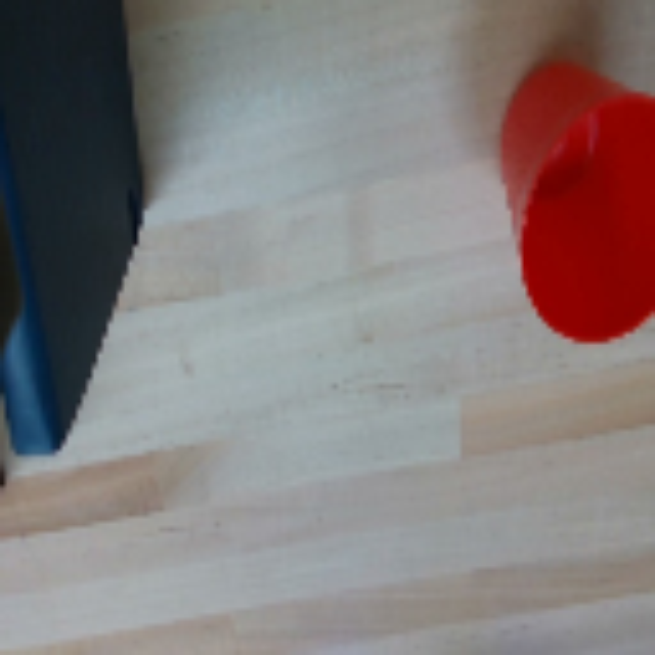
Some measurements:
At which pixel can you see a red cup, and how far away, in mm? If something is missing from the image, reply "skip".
x=591, y=207, 324 millimetres
